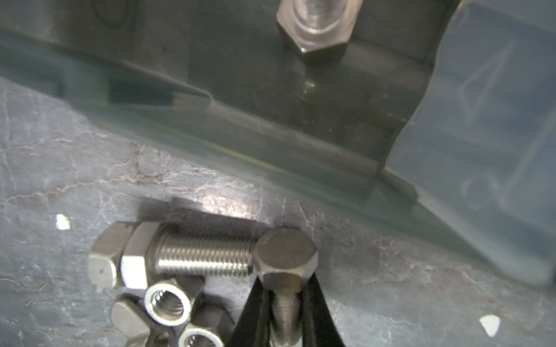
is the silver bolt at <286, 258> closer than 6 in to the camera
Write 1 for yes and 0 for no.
1
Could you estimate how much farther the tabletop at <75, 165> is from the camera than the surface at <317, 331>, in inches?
1.4 in
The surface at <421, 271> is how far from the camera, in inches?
3.6 in
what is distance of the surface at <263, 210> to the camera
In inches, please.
3.6 in
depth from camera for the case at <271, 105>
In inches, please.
3.1 in
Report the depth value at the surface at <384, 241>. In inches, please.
3.5 in
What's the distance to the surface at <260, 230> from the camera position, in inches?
3.7 in
